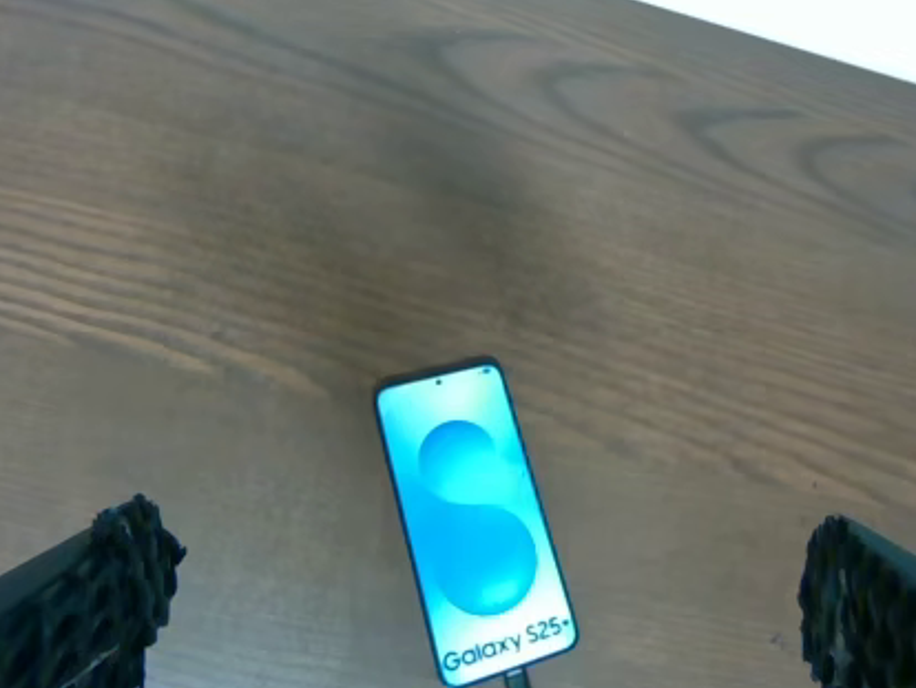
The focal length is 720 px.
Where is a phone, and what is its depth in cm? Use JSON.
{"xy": [490, 580], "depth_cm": 37.1}
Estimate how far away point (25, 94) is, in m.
0.424
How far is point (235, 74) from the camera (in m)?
0.458
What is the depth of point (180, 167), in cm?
42.8
